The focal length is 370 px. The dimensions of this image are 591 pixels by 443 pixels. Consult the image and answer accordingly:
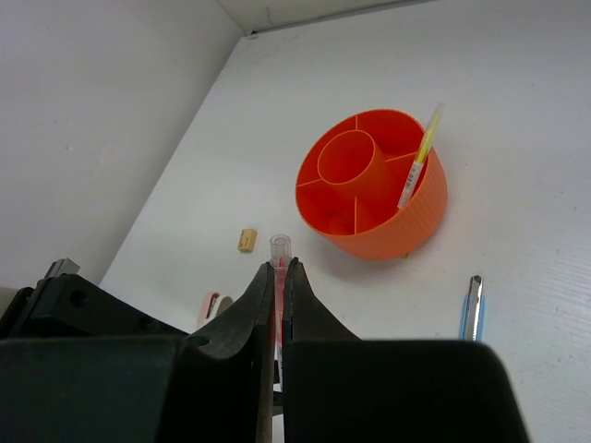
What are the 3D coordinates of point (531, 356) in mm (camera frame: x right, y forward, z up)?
(196, 302, -111)

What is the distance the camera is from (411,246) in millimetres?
372

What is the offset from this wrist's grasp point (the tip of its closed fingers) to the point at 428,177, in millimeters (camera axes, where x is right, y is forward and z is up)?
(124, 179, 61)

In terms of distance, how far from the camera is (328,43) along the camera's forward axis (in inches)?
25.63

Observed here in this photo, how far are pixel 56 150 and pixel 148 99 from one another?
8.25 inches

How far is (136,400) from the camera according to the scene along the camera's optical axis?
0.031 meters

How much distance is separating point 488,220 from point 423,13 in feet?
1.189

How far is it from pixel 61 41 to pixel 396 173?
0.662 meters

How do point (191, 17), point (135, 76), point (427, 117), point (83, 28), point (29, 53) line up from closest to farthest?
point (427, 117) → point (29, 53) → point (83, 28) → point (135, 76) → point (191, 17)

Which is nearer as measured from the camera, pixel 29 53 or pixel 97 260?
pixel 29 53

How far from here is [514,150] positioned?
382 millimetres

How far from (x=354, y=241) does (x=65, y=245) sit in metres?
0.643

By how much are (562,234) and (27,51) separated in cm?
82.5

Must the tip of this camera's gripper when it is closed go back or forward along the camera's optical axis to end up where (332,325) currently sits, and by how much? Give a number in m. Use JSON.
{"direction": "back", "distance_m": 0.066}

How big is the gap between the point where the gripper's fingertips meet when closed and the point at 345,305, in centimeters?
28.6

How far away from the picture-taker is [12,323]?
153 millimetres

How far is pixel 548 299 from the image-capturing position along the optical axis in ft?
1.023

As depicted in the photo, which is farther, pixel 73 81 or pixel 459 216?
pixel 73 81

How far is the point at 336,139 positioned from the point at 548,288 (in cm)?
23.4

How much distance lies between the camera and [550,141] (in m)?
0.364

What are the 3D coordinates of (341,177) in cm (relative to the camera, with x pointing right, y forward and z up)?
(4.6, 38.3, 4.9)

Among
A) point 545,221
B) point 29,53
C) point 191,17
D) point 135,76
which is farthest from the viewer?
point 191,17

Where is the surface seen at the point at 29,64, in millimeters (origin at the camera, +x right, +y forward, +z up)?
(-467, 628, 279)

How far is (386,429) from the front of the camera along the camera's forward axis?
0.029 metres

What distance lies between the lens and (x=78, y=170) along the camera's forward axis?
713 mm

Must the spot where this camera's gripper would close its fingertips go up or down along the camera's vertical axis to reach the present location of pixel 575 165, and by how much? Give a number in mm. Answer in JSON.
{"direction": "up", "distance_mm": 75}

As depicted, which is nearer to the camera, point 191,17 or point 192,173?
point 192,173
